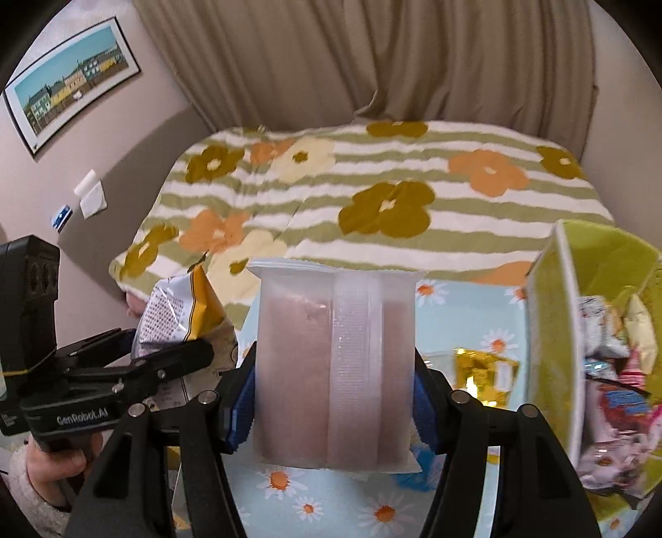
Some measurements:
Give a pixel on a gold-wrapped snack, and its distance along the optical axis in m. Format: JSON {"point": [484, 372], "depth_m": 0.220}
distance from camera to the surface at <215, 219> (m)? Format: JSON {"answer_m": 0.810}
At what distance from the camera does the green striped flower quilt at <372, 194> appear (m)? Format: JSON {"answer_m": 0.708}
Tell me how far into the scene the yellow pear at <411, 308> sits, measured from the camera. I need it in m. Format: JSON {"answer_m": null}
